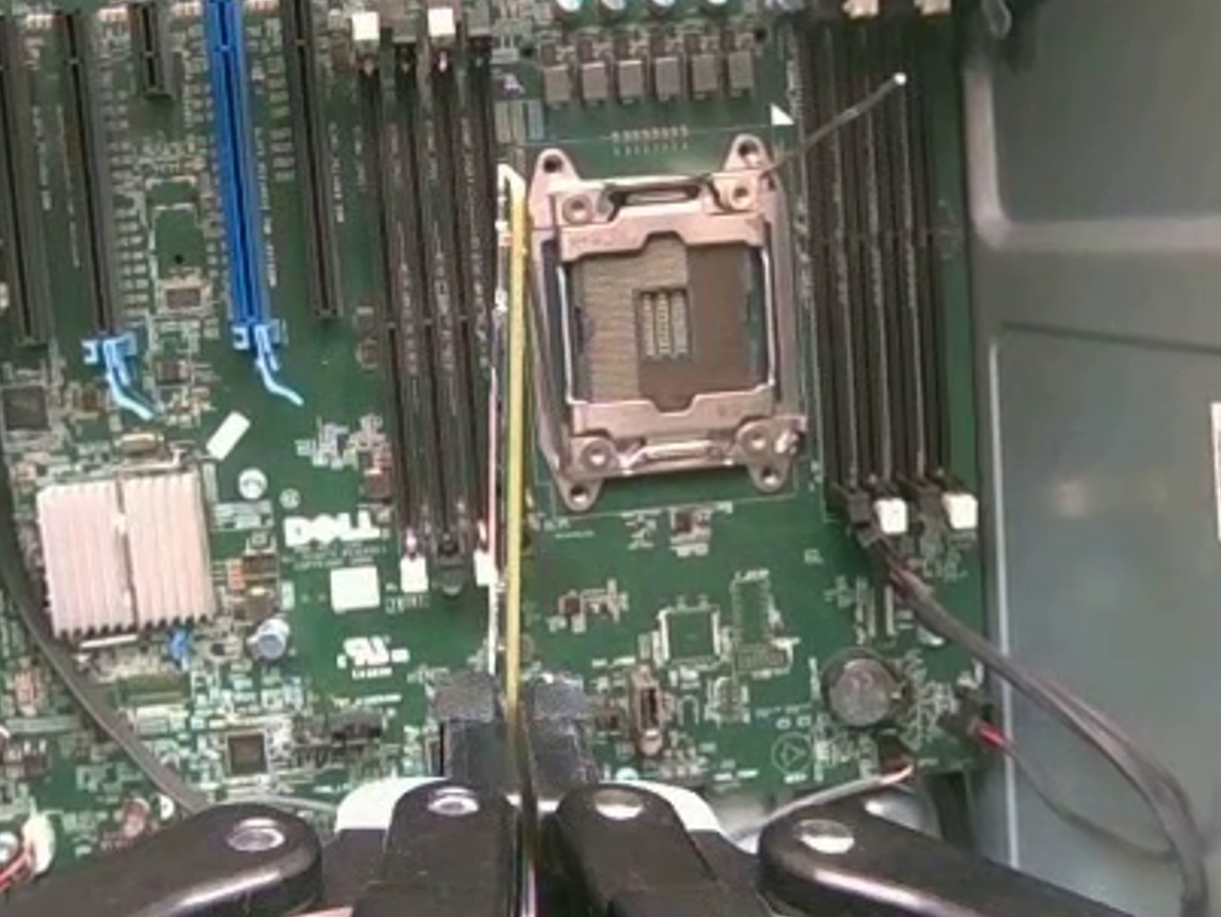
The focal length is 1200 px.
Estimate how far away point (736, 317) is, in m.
0.346
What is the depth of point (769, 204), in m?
0.344
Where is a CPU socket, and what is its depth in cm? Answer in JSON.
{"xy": [666, 274], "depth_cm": 34.3}
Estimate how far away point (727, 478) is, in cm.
35.2
